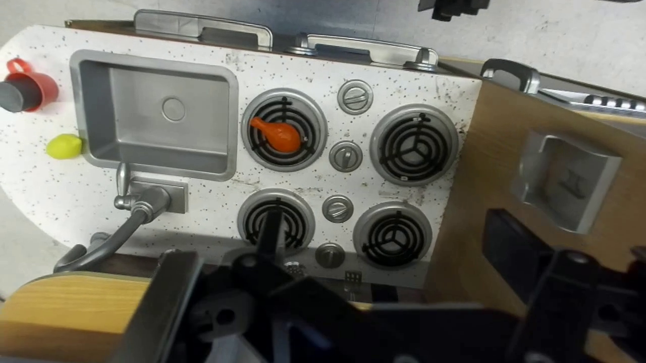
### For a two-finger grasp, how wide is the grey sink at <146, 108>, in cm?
24.8 centimeters.

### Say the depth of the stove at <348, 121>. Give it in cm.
56.4 centimeters.

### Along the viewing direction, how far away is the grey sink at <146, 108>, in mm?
639 millimeters.

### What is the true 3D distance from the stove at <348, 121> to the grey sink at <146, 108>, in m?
0.354 meters.

